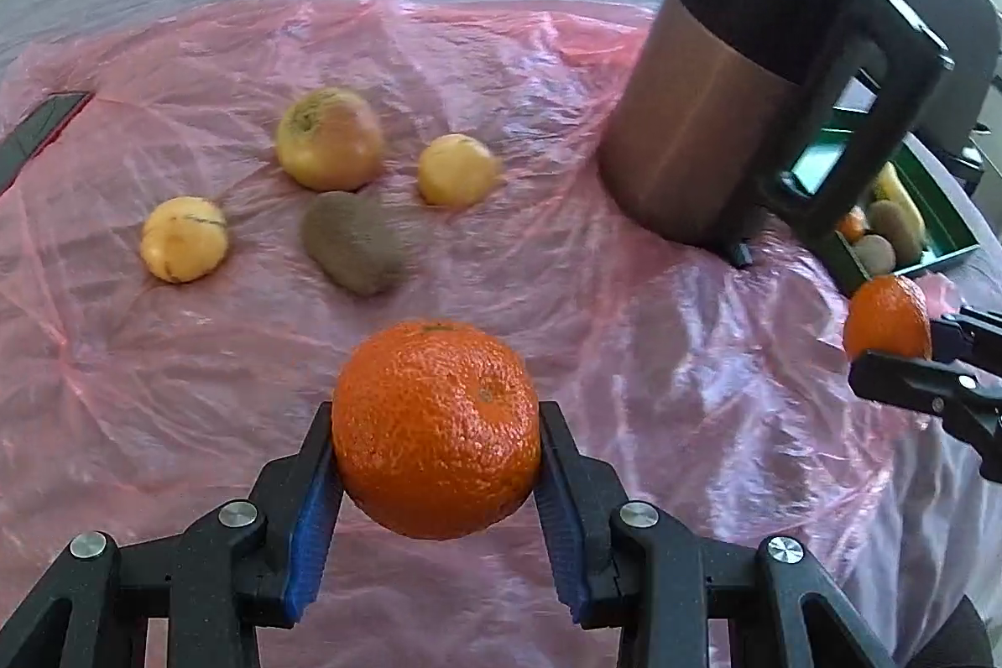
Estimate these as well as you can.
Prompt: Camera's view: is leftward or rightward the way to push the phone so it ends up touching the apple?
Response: rightward

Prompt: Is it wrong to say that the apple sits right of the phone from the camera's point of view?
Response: no

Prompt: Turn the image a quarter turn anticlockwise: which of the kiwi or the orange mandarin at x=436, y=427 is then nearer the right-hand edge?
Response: the orange mandarin

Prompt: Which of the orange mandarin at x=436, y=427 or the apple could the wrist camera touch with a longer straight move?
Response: the apple

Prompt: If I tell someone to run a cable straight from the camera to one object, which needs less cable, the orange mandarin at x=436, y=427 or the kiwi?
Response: the orange mandarin

